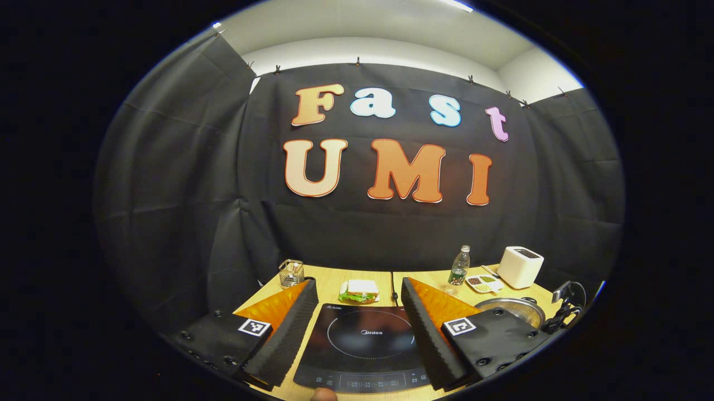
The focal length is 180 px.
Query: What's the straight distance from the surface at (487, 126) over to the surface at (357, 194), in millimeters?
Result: 847 millimeters
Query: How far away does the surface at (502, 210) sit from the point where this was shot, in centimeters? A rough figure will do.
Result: 74 centimeters
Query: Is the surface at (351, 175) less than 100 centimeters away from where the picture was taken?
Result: yes
